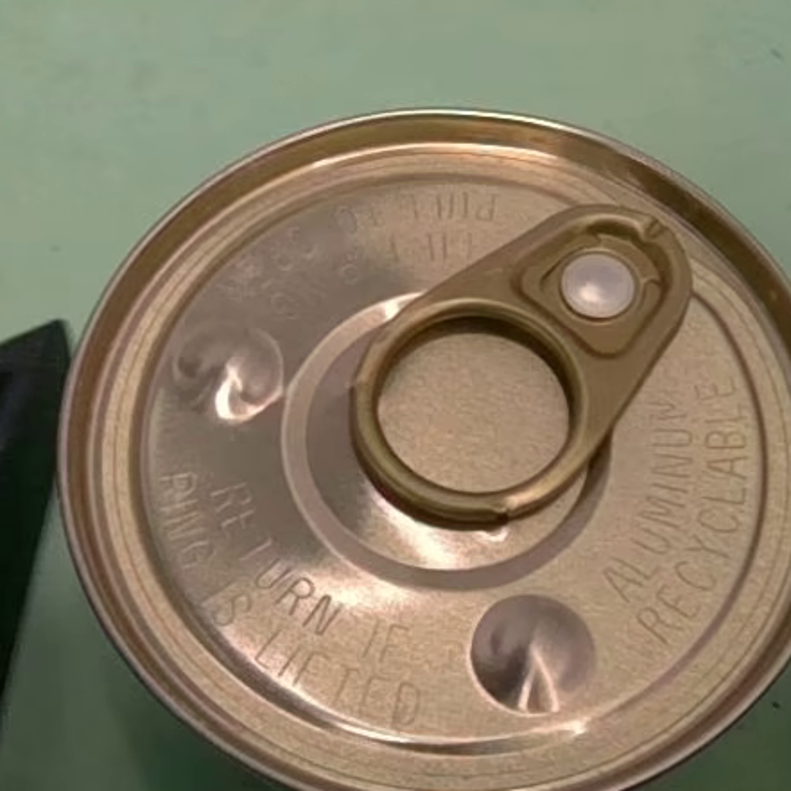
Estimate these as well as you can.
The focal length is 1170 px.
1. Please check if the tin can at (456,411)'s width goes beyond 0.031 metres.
Yes
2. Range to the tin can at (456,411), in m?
Around 0.102 metres
